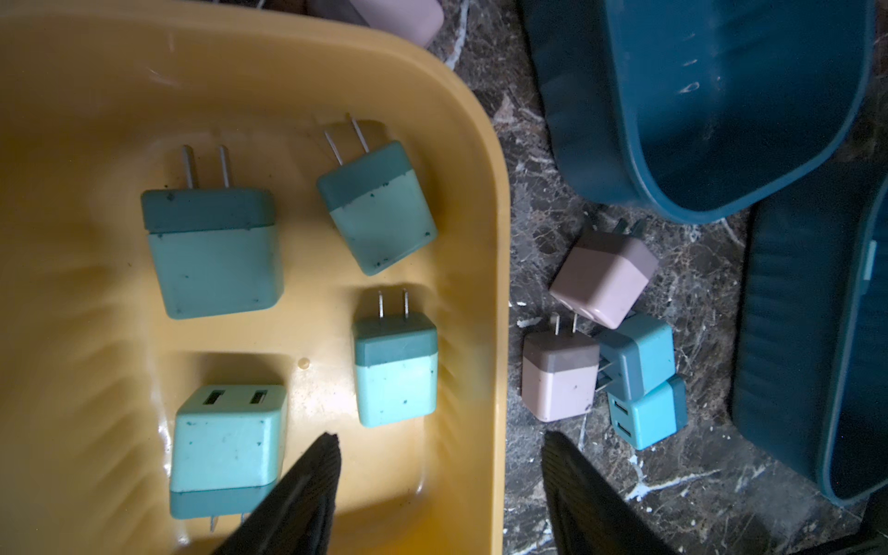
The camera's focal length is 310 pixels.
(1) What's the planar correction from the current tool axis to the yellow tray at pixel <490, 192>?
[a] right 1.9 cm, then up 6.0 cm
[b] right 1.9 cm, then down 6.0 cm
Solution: a
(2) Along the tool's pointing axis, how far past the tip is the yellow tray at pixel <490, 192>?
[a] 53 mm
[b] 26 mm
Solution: a
